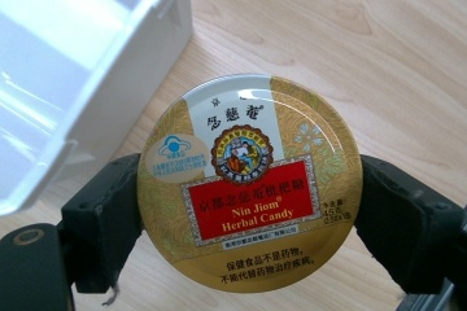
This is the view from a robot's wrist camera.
Exceeds 4 cm in width: the round gold candy tin at pixel (251, 182)? Reply YES or NO.
YES.
Report the depth value at the round gold candy tin at pixel (251, 182).
About 7.4 cm.
